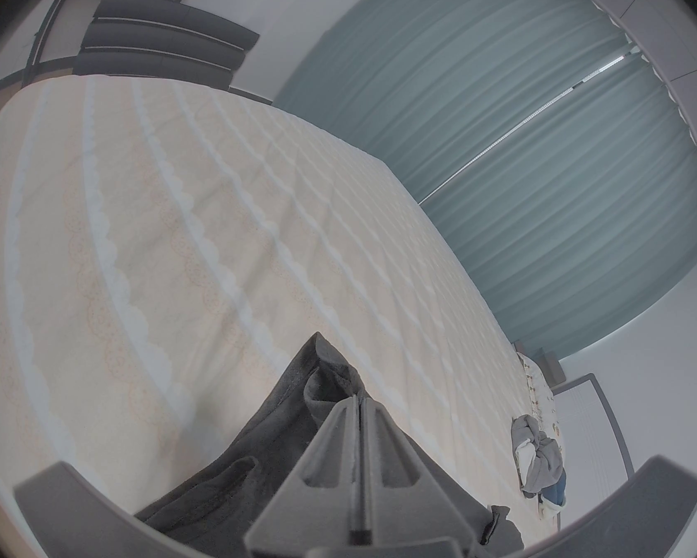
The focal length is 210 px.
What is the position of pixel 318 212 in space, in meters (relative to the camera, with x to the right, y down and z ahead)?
(-0.047, -0.101, 0.321)

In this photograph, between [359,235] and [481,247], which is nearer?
[359,235]

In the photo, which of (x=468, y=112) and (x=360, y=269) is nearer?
(x=360, y=269)

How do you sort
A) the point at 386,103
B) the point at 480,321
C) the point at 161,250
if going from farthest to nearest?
the point at 386,103, the point at 480,321, the point at 161,250

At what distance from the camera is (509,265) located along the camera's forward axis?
128.0cm

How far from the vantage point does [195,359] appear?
0.382 ft

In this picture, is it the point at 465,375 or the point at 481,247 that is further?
the point at 481,247

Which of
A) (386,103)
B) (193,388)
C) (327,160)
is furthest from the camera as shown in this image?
(386,103)

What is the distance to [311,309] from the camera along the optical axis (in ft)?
0.69

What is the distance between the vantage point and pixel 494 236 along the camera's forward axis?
1275 mm

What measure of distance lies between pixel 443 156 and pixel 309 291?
1522 mm

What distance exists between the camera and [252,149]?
0.30m

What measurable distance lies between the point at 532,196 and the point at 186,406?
173.1cm

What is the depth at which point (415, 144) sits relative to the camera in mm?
1342

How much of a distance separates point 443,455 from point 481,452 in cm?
15.4

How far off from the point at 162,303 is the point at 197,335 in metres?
0.03

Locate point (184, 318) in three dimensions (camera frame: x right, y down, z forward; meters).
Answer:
(-0.112, 0.025, 0.125)

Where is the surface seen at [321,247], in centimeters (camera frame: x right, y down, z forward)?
(-3.5, -4.1, 27.8)

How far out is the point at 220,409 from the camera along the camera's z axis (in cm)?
11.0

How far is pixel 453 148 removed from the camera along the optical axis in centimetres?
123.4

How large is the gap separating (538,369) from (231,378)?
158.9cm

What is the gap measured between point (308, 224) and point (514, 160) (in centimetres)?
152.8

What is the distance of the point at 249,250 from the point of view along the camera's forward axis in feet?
0.64
